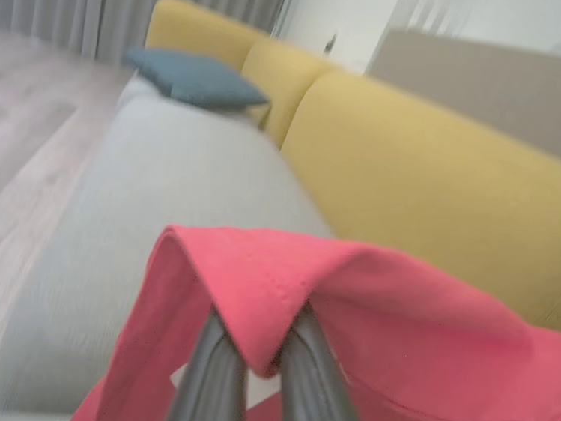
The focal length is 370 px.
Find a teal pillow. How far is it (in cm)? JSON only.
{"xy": [193, 79], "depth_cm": 141.6}
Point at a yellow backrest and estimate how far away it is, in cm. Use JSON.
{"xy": [429, 187], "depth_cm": 68.7}
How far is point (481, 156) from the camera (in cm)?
63.3
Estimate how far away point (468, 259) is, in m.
0.57
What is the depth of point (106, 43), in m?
3.09
